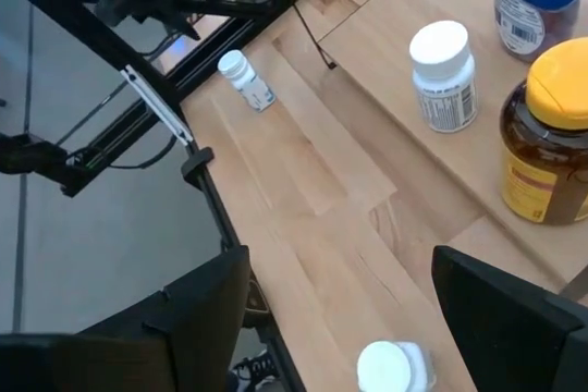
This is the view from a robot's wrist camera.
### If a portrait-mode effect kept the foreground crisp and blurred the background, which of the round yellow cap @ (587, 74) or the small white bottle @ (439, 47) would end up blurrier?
the small white bottle

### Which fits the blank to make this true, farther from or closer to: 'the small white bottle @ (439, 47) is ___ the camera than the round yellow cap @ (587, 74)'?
farther from

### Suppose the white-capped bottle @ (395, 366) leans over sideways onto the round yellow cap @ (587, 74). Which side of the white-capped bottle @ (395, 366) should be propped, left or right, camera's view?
right

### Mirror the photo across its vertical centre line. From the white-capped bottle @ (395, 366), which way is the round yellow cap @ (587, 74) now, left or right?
left

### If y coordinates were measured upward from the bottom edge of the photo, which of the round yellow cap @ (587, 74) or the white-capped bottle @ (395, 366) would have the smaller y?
the white-capped bottle

